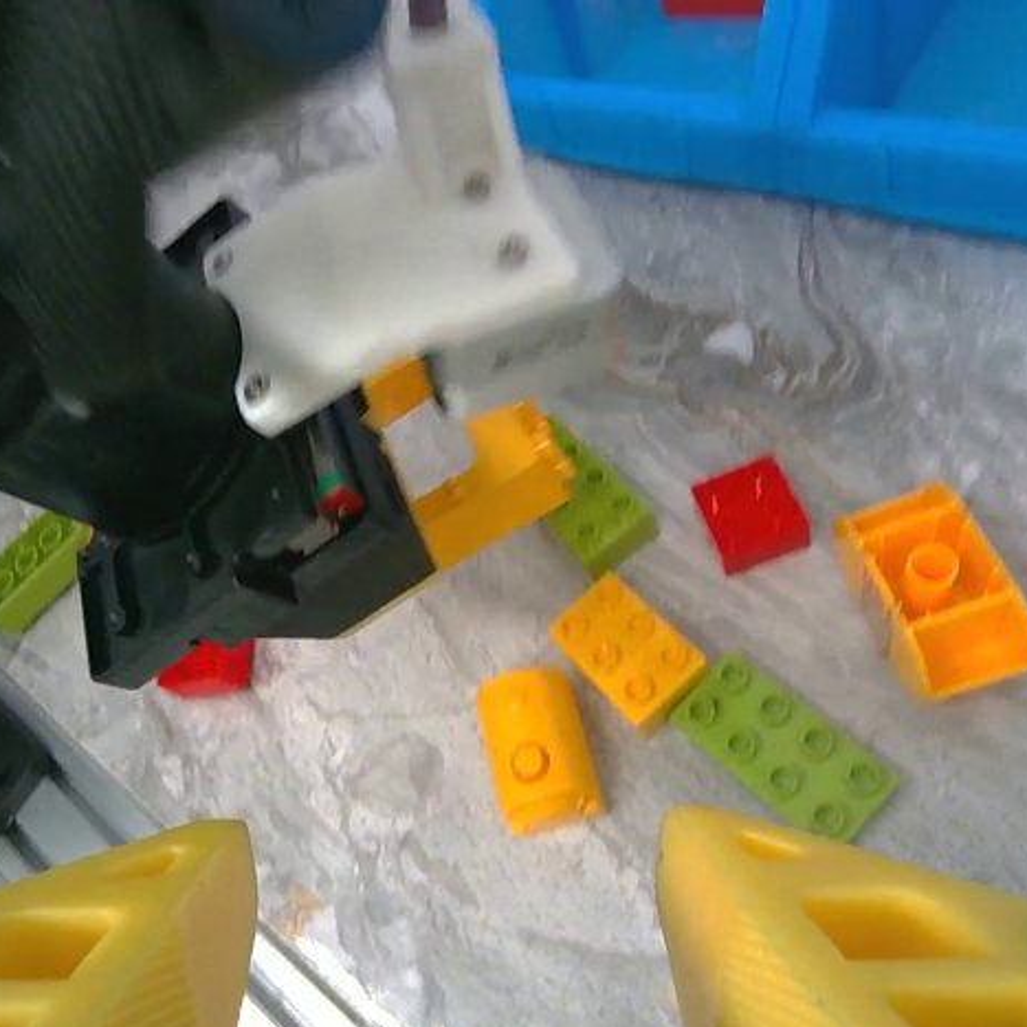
**After turning the printed photo 180 degrees, which side of the red square is the rounded yellow lego located at (535, 751) on, left or right?**
right

**Which direction, right or left, should a viewer glance to move from the rounded yellow lego located at (535, 751) over to the red square in this picture?**
right

**If tape were laid horizontally from the left edge of the picture, which would it reach using less tape, the orange brick located at (937, 586) or the flat yellow lego located at (630, 647)?**
the flat yellow lego

**If pixels are streamed from the bottom row upward, does the rounded yellow lego located at (535, 751) arrive after the red square?**
no

